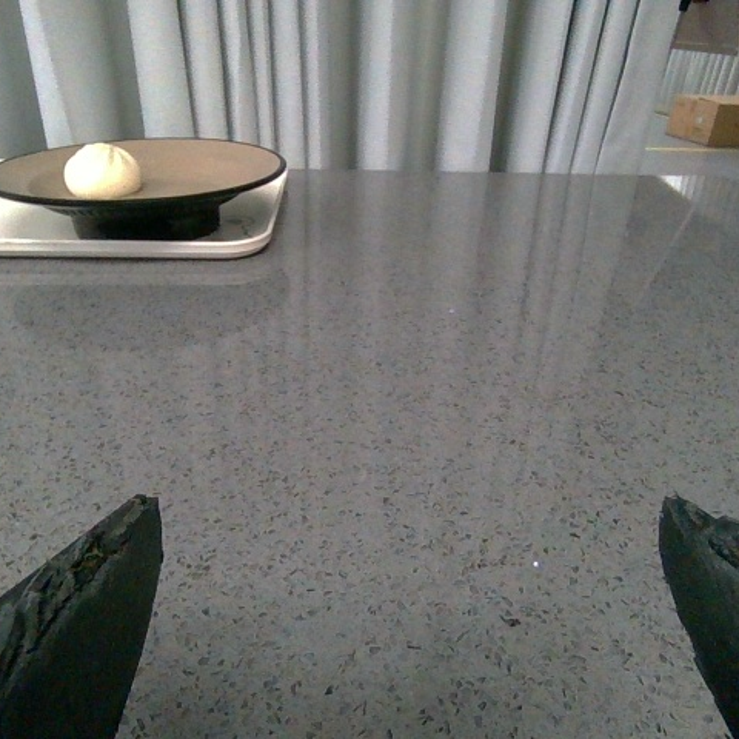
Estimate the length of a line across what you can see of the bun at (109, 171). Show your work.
True size ≈ 5.7 cm
Endpoints: (63, 171), (140, 171)
Size in the image = 140 − 63 = 77 px
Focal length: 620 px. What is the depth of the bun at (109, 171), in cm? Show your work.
Distance = focal length × true size ÷ size in the image = 620 × 5.7 ÷ 77 = 45.9 cm
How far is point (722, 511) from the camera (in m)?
0.224
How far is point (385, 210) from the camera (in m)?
0.564
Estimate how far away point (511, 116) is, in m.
0.701
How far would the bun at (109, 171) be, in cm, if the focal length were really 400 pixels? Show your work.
Distance = focal length × true size ÷ size in the image = 400 × 5.7 ÷ 77 = 29.6 cm
